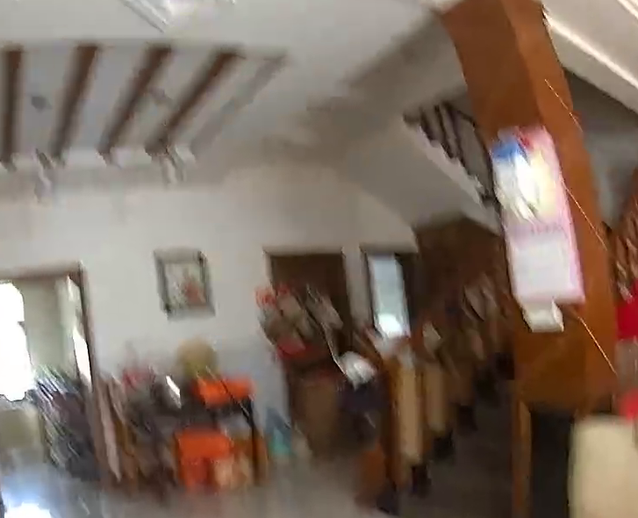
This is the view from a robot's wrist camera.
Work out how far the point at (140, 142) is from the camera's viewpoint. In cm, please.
407.9

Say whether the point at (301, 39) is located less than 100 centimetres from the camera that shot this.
nope

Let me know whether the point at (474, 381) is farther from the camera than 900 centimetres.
nope

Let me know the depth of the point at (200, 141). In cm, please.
422.3

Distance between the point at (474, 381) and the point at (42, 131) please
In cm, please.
350.2

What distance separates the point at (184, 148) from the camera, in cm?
432.7

